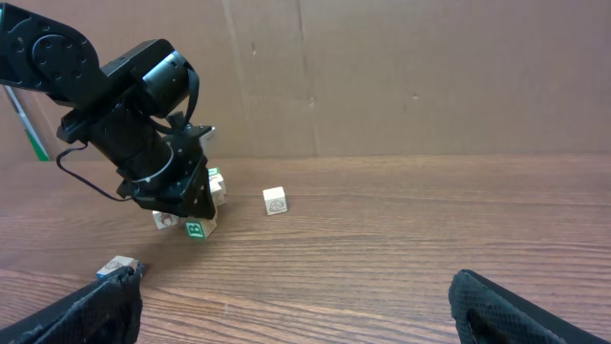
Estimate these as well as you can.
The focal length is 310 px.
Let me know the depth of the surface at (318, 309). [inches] 12
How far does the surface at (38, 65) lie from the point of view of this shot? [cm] 24
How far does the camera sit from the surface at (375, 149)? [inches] 24
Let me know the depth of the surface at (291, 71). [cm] 59
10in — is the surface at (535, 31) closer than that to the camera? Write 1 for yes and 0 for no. 0
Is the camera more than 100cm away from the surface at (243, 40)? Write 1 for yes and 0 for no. 0
